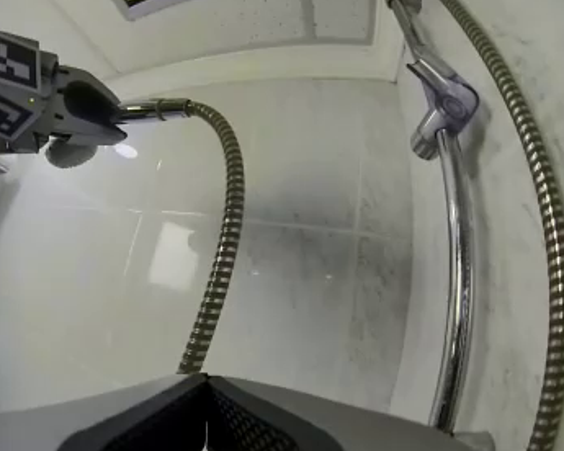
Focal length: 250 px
- Please report the distance between the lens and pixel <116, 286>. (in millimetres) No need to be exact. Answer in JSON.
- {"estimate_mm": 460}
- What's the distance to pixel <327, 126> from the camera position? (in millimetres) No need to be exact. Answer in JSON.
- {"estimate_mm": 546}
- Where along the depth axis is pixel <345, 128>, counting from the camera? (in millimetres) No need to be exact. Answer in JSON.
- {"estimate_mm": 540}
- Hey, which is nearer the camera, pixel <257, 224> or pixel <172, 384>? Answer in JSON.
- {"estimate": "pixel <172, 384>"}
- Is pixel <125, 433> or pixel <239, 100> the nearer one? Answer in JSON.
- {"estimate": "pixel <125, 433>"}
- Estimate the distance that separates pixel <327, 126> and pixel <116, 286>. (in millimetres) No need to be exact. Answer in JSON.
- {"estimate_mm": 595}
